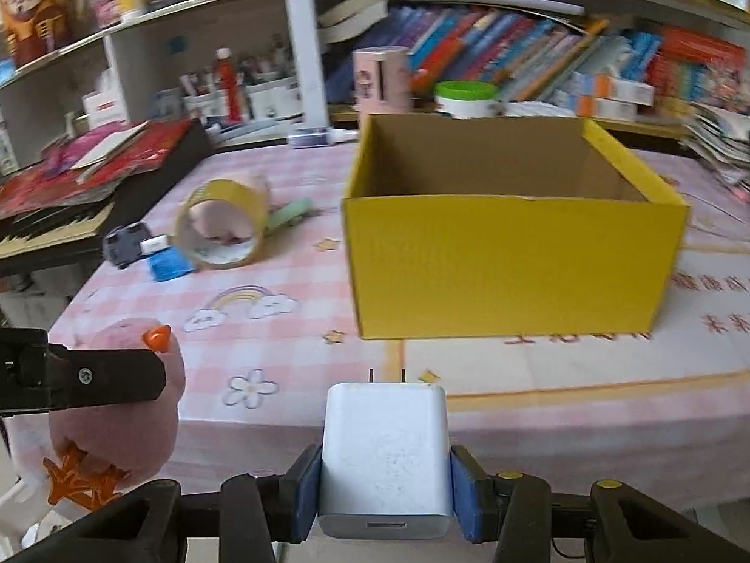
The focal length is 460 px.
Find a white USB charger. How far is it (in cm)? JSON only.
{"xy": [383, 461], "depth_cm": 12.0}
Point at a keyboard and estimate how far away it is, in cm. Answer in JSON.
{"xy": [5, 235], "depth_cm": 60.6}
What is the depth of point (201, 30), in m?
0.82
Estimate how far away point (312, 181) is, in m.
0.60
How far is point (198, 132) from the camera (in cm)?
73.7
